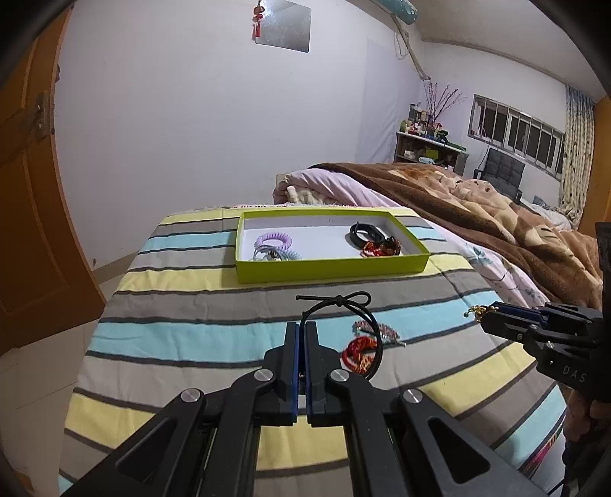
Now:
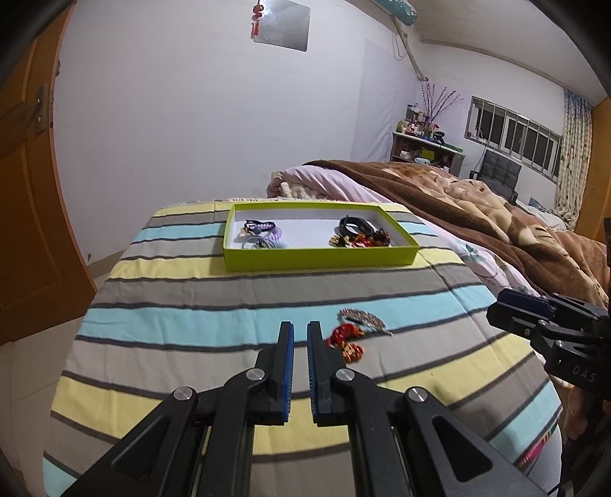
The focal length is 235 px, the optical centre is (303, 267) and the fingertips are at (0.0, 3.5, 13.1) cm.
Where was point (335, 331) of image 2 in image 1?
[351, 344]
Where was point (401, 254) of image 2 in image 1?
[412, 261]
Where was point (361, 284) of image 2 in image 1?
[374, 294]
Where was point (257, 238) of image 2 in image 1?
[269, 248]
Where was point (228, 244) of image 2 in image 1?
[240, 254]
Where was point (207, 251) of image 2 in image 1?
[217, 261]
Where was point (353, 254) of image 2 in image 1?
[365, 264]
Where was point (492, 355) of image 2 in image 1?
[502, 362]
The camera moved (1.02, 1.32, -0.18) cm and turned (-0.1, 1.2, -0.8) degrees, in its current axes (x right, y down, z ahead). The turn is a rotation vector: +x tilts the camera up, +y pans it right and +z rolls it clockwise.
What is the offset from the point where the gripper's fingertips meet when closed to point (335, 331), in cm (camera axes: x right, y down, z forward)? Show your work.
In image 1: (351, 344)
Lens distortion: too large to triangulate
Estimated depth ≈ 22.3 cm
Right of the camera ≈ 3.1 cm
Down from the camera ≈ 6.3 cm
Offset = (right, down, depth) − fingertips = (3.1, 6.3, 22.3) − (0.0, 3.5, 13.1) = (3.1, 2.8, 9.2) cm
Is that point where the fingertips would close? no
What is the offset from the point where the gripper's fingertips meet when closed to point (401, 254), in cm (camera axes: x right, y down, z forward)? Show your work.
In image 1: (412, 261)
Lens distortion: small
Without the rotation = (412, 261) rotated by (0.1, -1.2, 0.8) degrees = (406, 262)
Shift in y = 262 − 254 = 8 px, too small to triangulate
Estimated depth ≈ 32.5 cm
Right of the camera ≈ 14.4 cm
Down from the camera ≈ -1.9 cm
Offset = (right, down, depth) − fingertips = (14.4, -1.9, 32.5) − (0.0, 3.5, 13.1) = (14.4, -5.4, 19.4) cm
Is that point where the fingertips would close? no
